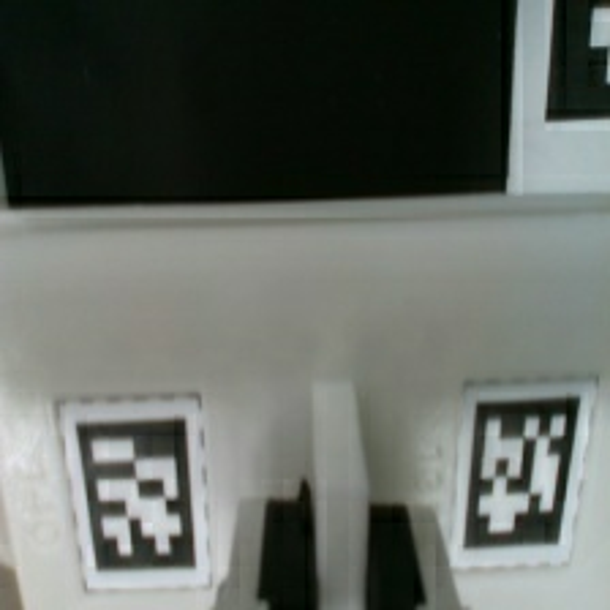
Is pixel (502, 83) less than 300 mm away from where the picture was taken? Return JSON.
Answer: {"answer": true}
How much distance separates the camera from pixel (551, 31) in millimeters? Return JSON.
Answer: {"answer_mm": 130}
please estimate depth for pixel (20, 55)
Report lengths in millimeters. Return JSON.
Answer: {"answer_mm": 122}
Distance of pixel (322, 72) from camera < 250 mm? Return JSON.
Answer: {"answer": true}
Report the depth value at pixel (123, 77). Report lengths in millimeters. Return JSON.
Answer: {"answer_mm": 125}
